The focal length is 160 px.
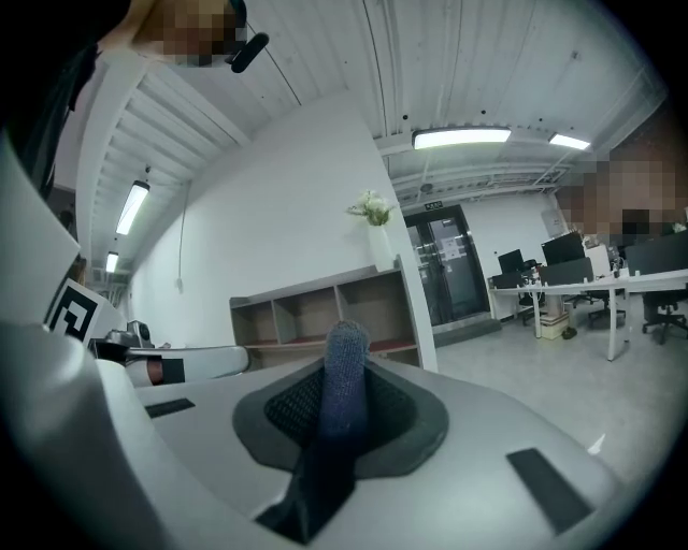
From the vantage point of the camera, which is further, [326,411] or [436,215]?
[436,215]

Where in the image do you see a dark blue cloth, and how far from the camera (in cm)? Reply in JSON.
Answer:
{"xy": [345, 370], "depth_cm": 8.7}

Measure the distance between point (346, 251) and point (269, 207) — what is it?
587 mm

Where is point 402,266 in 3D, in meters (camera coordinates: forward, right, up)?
(0.534, 0.197, 0.029)

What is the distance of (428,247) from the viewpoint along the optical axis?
301.4cm

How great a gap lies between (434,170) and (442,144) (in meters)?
0.963

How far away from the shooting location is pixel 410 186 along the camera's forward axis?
2.175m

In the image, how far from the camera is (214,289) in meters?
0.982

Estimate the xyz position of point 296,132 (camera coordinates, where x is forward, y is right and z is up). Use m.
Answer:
(0.941, -0.359, 1.055)

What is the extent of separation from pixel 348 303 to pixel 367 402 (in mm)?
624

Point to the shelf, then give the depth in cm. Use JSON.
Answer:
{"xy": [323, 313], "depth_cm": 74.7}

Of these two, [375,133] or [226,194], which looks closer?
[226,194]

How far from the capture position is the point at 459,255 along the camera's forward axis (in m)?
2.816

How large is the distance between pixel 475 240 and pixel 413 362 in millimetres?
3327

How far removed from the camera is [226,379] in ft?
0.198

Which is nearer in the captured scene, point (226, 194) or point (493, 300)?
point (226, 194)

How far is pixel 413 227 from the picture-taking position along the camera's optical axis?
3133 mm

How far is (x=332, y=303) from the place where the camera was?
2.408 feet

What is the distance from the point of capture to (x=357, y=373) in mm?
87
